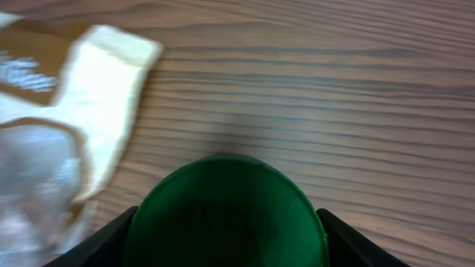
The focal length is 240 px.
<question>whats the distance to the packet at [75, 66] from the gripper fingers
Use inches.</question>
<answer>5.2 in</answer>
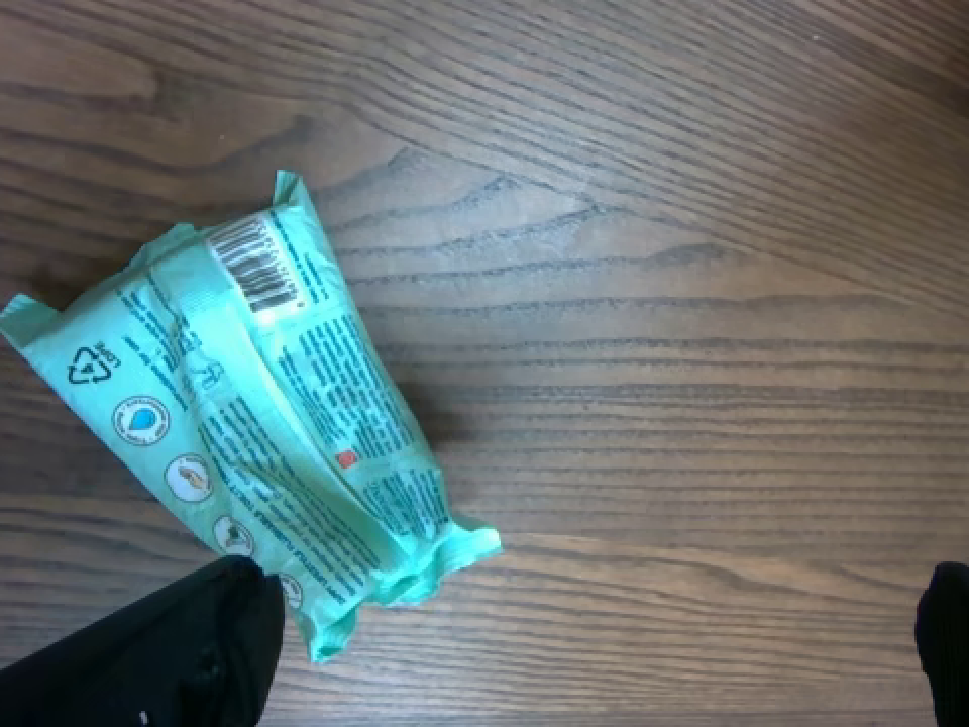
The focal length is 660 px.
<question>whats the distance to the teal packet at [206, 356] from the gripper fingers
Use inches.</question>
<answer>4.8 in</answer>
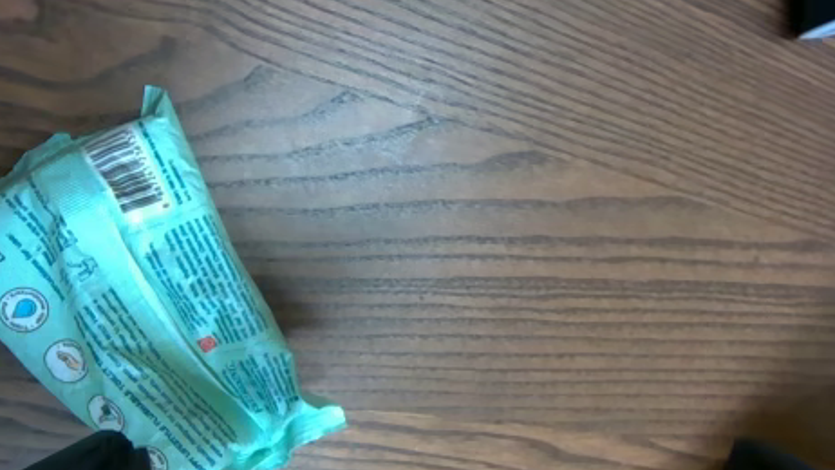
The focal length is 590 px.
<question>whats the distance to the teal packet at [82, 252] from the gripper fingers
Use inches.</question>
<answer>4.8 in</answer>
